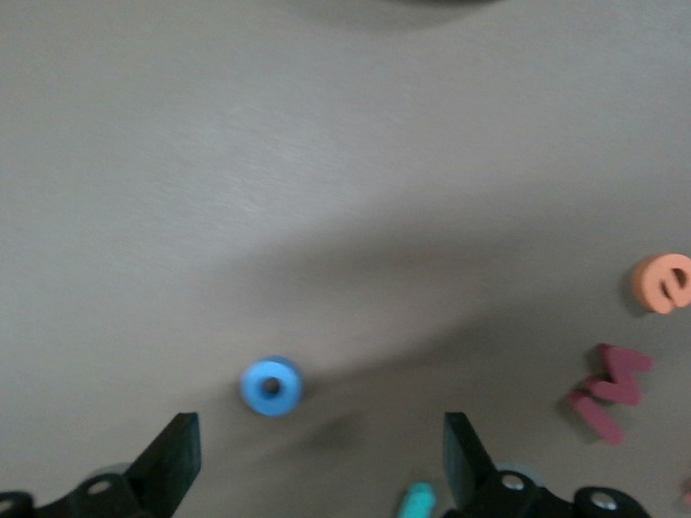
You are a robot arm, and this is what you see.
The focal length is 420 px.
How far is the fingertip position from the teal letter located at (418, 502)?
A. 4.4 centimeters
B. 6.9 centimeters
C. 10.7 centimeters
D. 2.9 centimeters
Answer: B
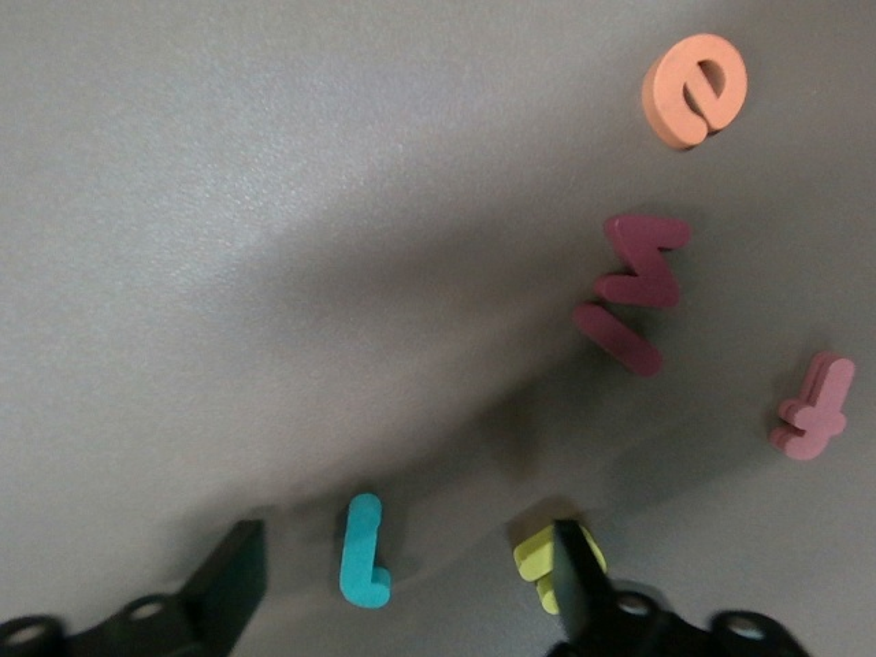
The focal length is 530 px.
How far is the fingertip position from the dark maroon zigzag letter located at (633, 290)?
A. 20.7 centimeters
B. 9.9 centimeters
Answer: B
